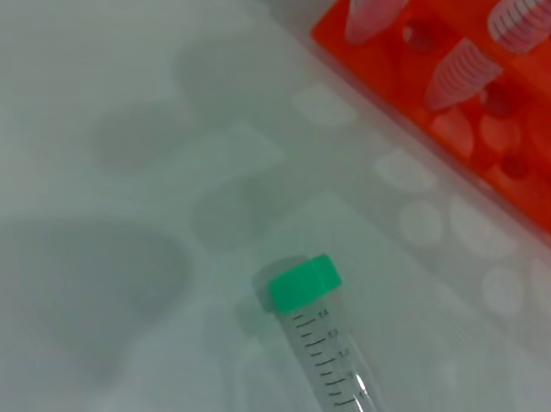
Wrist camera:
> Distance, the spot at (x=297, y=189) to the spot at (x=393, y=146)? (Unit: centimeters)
3.9 centimeters
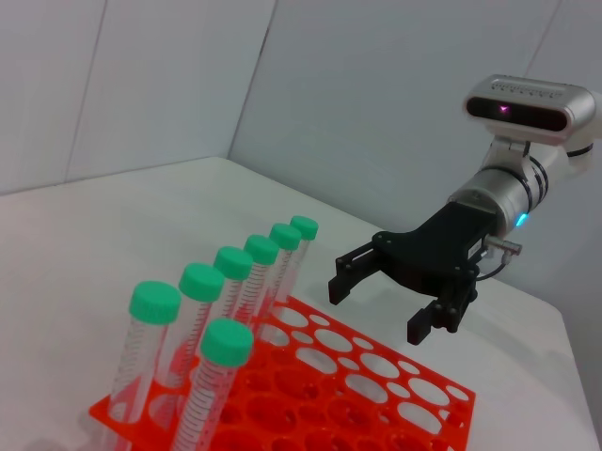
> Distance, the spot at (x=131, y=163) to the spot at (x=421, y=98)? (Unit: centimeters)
43.5 centimeters
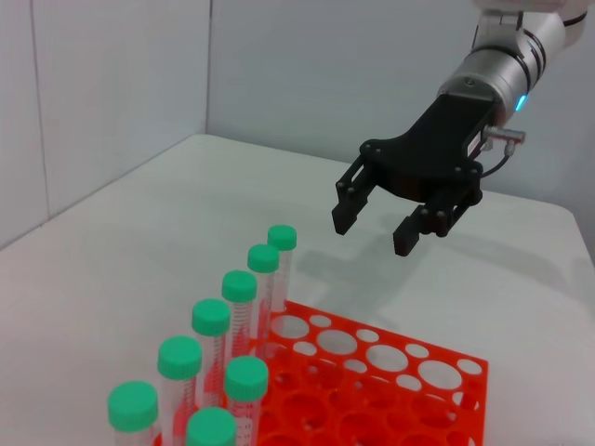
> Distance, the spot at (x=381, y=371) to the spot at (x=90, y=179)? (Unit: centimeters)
44.3 centimeters
